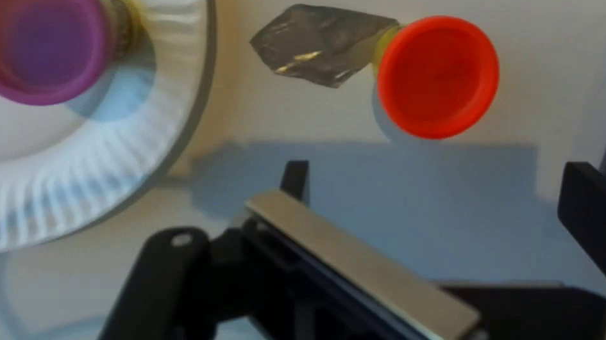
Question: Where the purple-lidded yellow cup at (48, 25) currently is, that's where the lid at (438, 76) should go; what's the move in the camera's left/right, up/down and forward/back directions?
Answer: 5.7 inches to the left, 0.6 inches up, 1.2 inches back

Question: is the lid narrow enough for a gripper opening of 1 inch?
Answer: No

